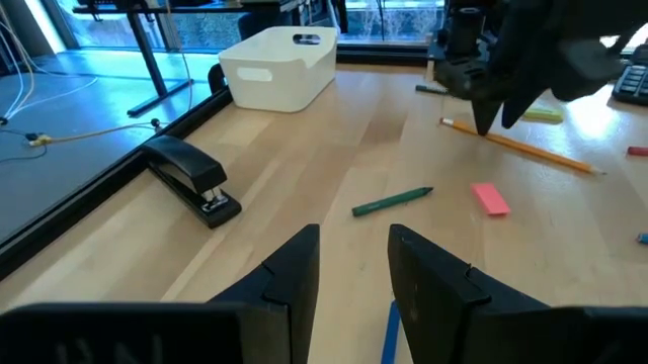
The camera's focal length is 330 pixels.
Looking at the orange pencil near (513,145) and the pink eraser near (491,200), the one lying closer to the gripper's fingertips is the pink eraser.
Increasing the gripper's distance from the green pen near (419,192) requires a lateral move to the left.
